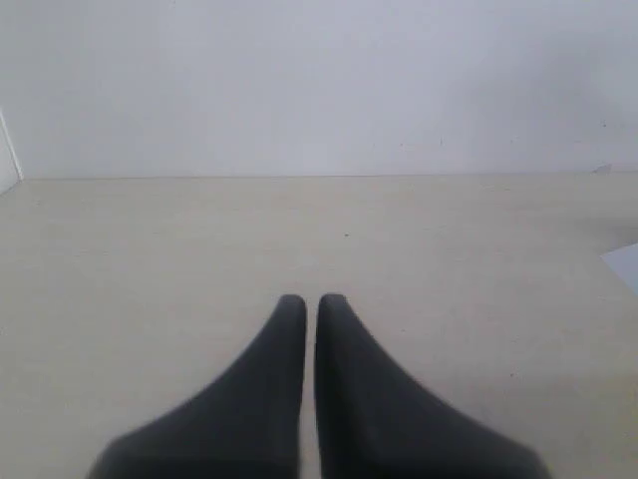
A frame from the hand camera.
Camera-wise, point <530, 229> or point <141, 406>, which is closer? Answer: point <141, 406>
Tell me if point <365, 222> is farther away than point <506, 407>. Reply YES or NO. Answer: YES
Now determine: point <131, 239> or point <328, 275>, which is farther from the camera? Answer: point <131, 239>
